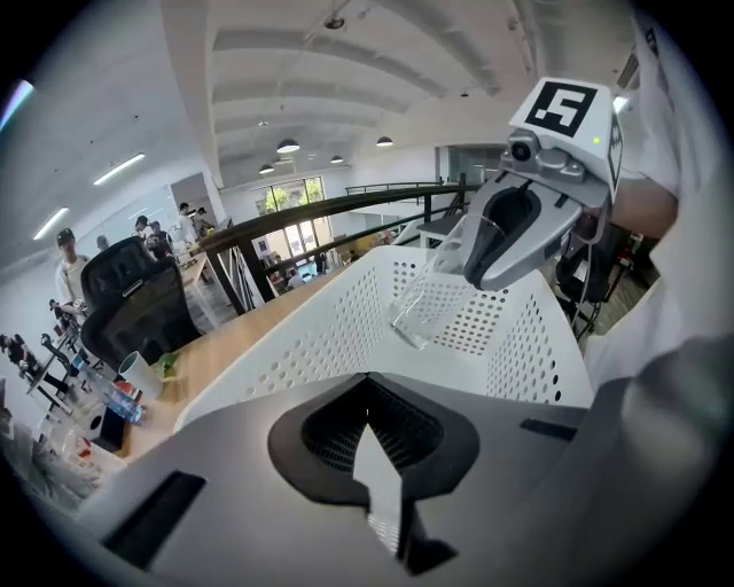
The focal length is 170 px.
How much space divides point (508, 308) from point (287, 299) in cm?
62.2

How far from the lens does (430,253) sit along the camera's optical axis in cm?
26.2

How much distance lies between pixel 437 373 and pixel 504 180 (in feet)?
1.04

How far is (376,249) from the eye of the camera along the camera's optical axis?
11.57 inches

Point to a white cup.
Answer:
(140, 373)

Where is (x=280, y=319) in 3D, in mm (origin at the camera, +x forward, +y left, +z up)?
(499, 254, -92)

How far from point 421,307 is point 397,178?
702.5cm

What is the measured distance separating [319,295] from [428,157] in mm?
6628

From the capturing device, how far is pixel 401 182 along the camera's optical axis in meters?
5.64

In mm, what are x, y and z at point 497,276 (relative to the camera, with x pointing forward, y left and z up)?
(113, -102, 10)

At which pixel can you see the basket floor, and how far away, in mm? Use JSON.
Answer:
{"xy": [459, 377], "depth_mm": 281}

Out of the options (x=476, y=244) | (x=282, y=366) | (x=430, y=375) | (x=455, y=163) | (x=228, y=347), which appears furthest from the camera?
(x=455, y=163)

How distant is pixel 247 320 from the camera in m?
0.51

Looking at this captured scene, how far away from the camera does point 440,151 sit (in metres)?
4.67

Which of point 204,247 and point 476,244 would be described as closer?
point 476,244

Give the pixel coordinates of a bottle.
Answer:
(116, 405)

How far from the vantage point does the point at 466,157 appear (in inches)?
192.55

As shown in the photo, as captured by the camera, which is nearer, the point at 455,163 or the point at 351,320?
the point at 351,320

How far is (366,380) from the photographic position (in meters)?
0.10

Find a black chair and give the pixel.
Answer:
(138, 304)

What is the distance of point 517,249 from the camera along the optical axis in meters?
0.10
